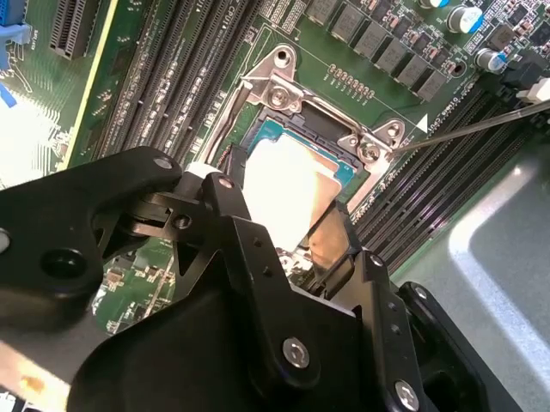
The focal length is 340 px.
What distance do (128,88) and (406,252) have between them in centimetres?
15.3

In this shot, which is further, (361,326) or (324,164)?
(324,164)

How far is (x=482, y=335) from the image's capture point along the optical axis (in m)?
0.141

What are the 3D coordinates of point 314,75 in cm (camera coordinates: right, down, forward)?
(1.5, -5.0, 13.0)

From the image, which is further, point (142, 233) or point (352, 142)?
point (352, 142)

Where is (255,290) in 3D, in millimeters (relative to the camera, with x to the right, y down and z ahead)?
(-4, 18, 72)

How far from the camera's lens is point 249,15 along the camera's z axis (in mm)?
118

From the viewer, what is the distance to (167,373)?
56 mm

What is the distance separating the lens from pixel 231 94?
0.132 meters

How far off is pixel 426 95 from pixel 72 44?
0.425 ft

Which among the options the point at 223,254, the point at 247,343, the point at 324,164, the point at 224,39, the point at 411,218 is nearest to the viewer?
the point at 247,343

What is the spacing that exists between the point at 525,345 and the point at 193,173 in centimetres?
13.9

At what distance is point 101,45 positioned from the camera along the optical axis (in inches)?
3.70

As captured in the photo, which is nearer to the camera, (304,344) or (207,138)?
(304,344)

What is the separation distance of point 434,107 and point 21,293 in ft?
0.483

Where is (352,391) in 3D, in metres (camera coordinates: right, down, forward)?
(0.016, 0.039, 0.070)

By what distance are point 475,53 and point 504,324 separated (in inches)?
4.25

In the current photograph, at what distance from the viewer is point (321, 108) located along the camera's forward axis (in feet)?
0.447

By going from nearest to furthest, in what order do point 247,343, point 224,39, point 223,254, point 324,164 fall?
point 247,343 → point 223,254 → point 224,39 → point 324,164

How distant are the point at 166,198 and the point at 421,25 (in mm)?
109

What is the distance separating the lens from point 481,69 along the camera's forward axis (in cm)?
13.2

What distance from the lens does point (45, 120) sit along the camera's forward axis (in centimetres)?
13.6

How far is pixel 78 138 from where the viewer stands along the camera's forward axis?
0.360 feet
